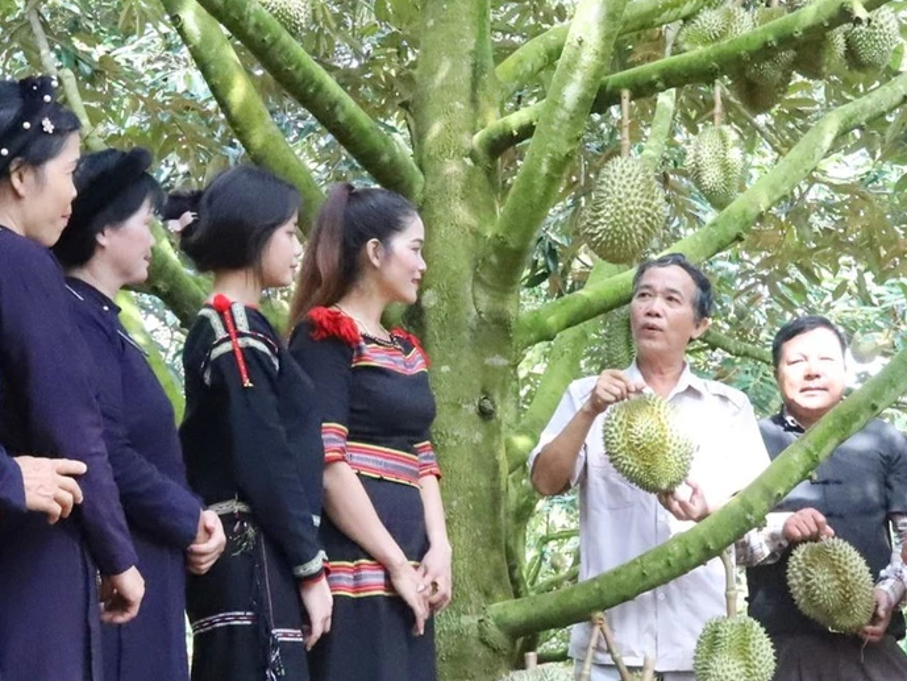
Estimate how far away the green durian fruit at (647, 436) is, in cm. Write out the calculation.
Opposite edges: (620, 401), (672, 491)
Real span ≈ 27.0 cm
Span in the image = √((672 - 620)² + (491 - 401)²) = 104 px
Focal length ≈ 1980 px
Distance = focal length · real span / span in the image = 1980 · 27.0 / 104 = 514.0 cm
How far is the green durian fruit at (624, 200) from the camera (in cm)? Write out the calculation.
Opposite edges: (624, 152), (624, 264)
Real span ≈ 29.7 cm
Span in the image = 264 - 152 = 112 px
Distance = focal length · real span / span in the image = 1980 · 29.7 / 112 = 525.1 cm
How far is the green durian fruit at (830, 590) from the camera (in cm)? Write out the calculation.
Opposite edges: (830, 536), (830, 631)
Real span ≈ 27.1 cm
Span in the image = 631 - 536 = 95 px
Distance = focal length · real span / span in the image = 1980 · 27.1 / 95 = 564.8 cm
